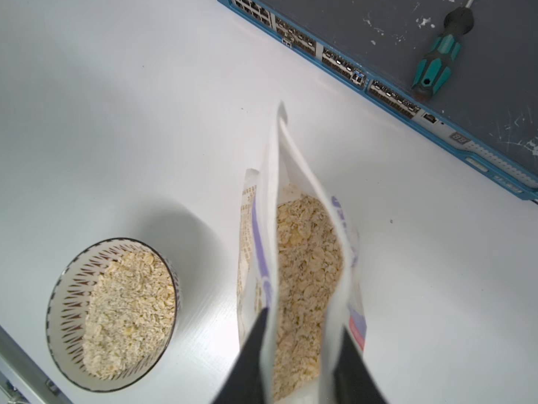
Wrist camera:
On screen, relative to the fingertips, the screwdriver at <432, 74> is higher.
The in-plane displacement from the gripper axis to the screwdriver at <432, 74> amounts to 12.3 cm to the right and 6.5 cm up.
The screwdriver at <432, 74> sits 23.1 cm from the gripper's fingertips.
